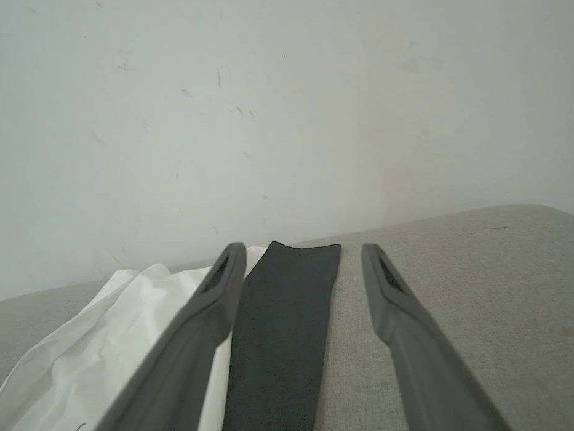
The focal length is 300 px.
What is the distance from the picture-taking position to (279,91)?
488mm

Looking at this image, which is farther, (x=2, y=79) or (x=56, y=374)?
(x=2, y=79)

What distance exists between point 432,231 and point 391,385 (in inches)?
9.31

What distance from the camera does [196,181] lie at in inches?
23.02

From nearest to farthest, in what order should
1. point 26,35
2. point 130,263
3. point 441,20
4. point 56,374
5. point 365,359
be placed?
point 365,359, point 56,374, point 441,20, point 26,35, point 130,263

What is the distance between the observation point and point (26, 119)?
0.565 m

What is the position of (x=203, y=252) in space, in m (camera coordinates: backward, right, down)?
(-0.662, -0.178, 0.079)

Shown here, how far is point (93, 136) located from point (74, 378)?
42.5 cm

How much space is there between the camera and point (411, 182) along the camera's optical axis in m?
0.534

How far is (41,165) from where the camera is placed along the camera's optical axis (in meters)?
0.610

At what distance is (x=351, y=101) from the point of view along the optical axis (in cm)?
48.3

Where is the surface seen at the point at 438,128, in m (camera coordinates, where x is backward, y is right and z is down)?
(-0.486, 0.250, -0.143)

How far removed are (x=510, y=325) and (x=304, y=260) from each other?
230mm

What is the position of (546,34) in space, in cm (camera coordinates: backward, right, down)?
(-40.6, 37.7, -26.5)

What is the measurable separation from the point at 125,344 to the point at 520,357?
36.7 cm

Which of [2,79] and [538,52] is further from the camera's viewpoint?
[2,79]

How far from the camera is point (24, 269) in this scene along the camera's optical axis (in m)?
0.761

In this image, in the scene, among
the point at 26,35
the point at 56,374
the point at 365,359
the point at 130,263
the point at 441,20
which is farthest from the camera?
the point at 130,263

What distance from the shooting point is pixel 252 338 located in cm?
28.5

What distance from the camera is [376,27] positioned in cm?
42.9

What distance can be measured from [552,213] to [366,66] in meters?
0.335

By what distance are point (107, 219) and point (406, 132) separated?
61.3 centimetres

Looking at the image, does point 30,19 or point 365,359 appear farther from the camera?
point 30,19
